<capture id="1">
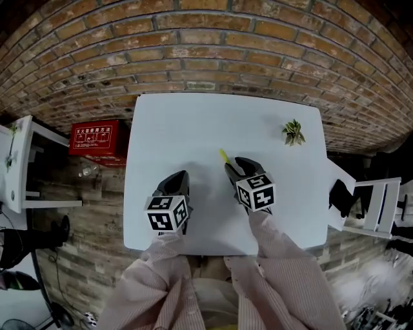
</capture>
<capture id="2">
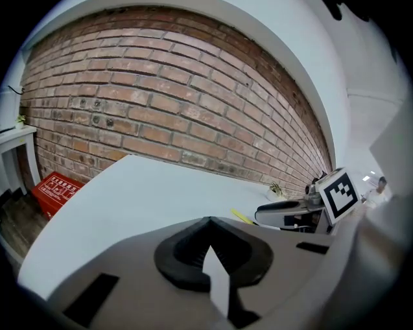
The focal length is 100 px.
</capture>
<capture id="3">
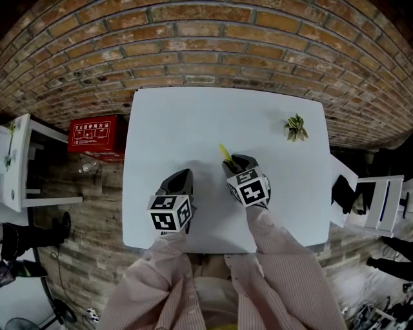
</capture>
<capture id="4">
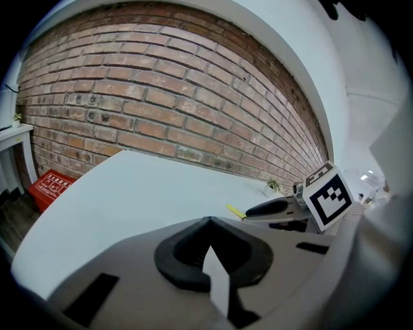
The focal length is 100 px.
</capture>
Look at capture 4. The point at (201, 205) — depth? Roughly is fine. about 21 cm
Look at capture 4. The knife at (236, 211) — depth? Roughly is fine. about 22 cm
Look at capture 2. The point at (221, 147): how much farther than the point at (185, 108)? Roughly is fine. about 9 cm
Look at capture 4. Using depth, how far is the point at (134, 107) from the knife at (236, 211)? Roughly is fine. about 46 cm
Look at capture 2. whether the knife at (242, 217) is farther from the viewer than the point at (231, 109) no
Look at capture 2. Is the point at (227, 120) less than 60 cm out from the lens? yes
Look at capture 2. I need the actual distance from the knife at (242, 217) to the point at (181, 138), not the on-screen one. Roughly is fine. about 33 cm
